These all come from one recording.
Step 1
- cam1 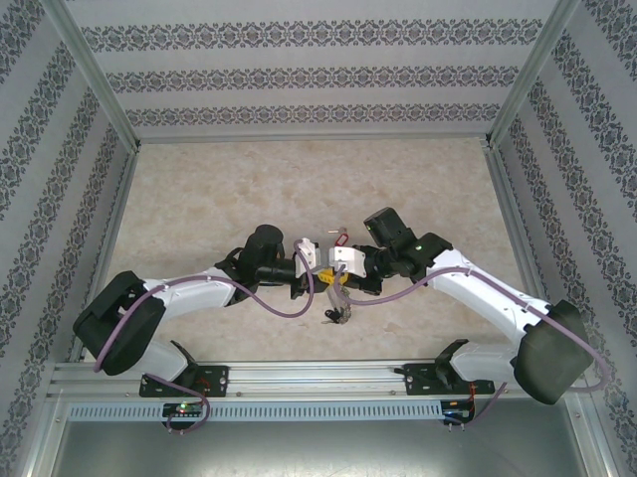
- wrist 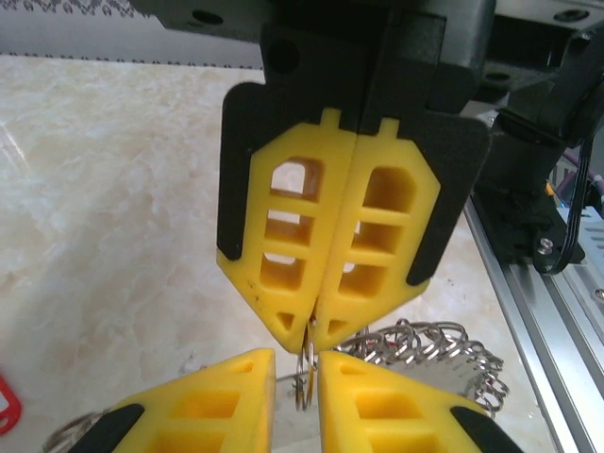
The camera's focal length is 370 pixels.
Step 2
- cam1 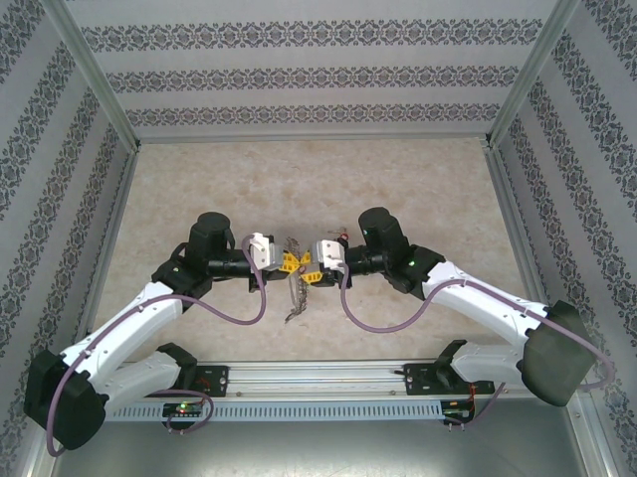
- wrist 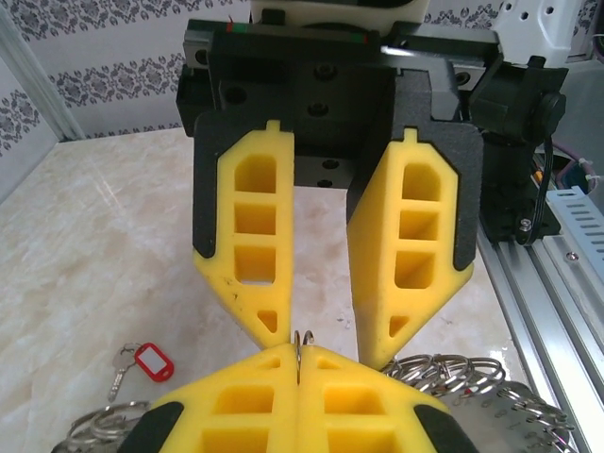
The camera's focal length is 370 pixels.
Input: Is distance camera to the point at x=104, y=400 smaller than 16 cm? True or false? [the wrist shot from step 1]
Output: false
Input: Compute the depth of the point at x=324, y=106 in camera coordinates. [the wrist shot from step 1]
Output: 7.0 cm
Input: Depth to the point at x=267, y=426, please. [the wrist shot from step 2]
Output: 5.9 cm
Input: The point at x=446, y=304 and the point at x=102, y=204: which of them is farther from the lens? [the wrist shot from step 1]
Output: the point at x=102, y=204
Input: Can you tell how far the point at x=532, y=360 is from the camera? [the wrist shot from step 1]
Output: 24.2 cm
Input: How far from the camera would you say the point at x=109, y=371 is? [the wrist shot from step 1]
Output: 22.6 cm
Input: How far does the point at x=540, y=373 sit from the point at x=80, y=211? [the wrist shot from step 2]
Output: 60.0 cm
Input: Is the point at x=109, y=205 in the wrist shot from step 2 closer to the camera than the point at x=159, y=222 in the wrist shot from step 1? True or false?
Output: false
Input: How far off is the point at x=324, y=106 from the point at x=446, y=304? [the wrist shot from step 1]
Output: 23.8 cm
